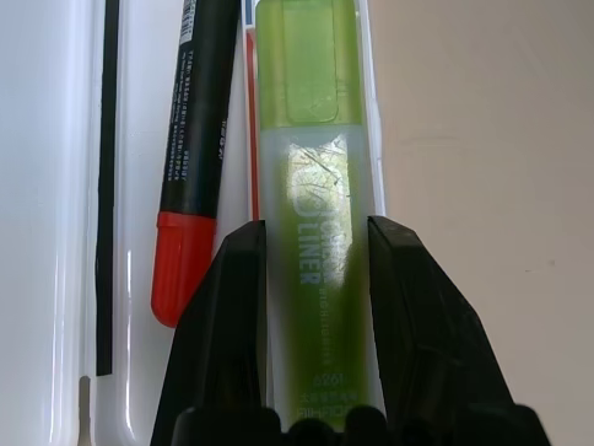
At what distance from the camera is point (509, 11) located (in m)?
0.157

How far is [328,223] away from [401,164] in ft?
0.139

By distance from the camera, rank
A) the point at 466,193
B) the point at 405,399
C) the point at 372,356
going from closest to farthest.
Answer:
the point at 405,399, the point at 372,356, the point at 466,193

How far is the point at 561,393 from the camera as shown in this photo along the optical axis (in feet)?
0.443

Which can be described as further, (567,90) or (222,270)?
(567,90)

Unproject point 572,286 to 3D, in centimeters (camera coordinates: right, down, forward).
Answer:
(7.9, 1.8, 14.0)

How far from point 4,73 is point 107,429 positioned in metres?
0.104

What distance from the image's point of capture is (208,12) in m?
0.146

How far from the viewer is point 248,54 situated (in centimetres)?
15.1

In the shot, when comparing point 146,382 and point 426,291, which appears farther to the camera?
point 146,382

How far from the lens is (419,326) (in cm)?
8.3

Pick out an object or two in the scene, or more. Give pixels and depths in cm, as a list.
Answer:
- light-green stick (309,204): 12.4 cm

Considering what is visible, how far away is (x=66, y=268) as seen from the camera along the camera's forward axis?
0.137 meters

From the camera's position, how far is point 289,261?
4.62 inches

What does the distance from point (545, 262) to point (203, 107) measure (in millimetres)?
109

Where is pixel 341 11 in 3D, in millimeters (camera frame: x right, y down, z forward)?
(13, -60, 137)

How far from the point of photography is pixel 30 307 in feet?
0.419

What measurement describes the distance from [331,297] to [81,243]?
76 millimetres
